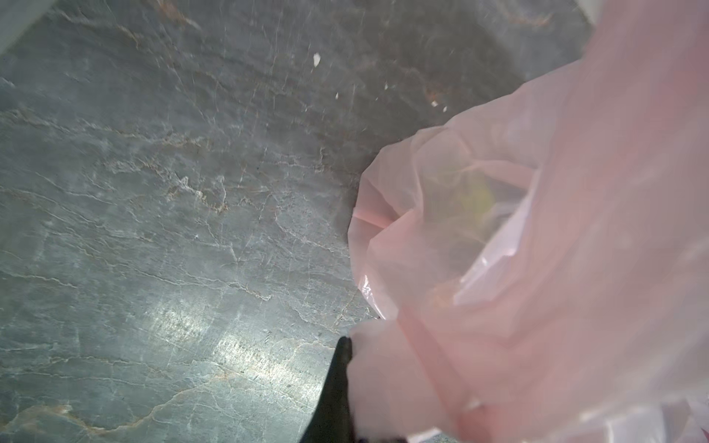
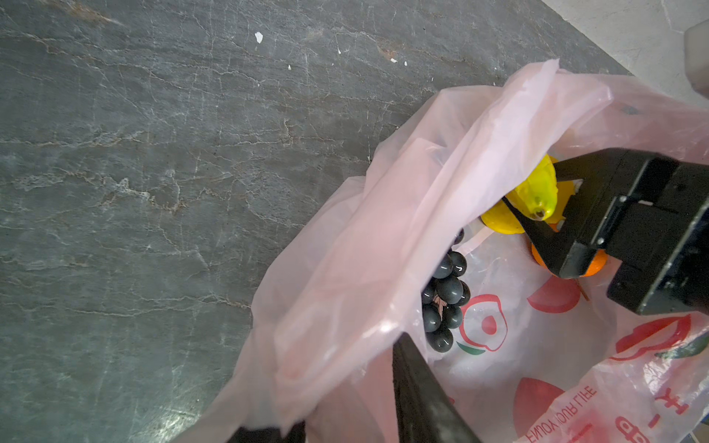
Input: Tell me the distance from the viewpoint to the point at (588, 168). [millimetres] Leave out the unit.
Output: 134
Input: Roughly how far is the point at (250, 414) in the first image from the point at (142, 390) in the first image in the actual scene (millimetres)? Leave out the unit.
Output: 84
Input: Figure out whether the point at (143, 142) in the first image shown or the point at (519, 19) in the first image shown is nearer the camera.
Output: point at (143, 142) in the first image shown
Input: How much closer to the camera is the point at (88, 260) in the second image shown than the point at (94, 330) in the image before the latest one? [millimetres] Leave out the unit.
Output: 34
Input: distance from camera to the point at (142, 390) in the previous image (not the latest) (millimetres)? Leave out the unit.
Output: 186
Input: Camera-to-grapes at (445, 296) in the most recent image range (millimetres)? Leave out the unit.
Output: 181
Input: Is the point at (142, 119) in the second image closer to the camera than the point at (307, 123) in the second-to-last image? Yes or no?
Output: yes
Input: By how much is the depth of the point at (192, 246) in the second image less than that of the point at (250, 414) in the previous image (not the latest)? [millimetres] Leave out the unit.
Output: 52
